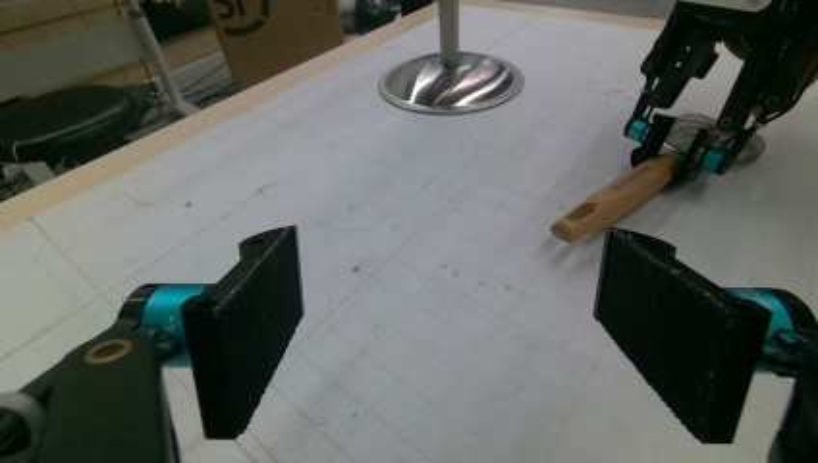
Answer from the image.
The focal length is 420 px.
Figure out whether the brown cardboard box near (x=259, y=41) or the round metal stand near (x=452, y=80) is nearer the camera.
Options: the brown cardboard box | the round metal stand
the round metal stand
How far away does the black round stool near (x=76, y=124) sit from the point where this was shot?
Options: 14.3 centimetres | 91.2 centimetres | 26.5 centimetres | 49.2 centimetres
91.2 centimetres
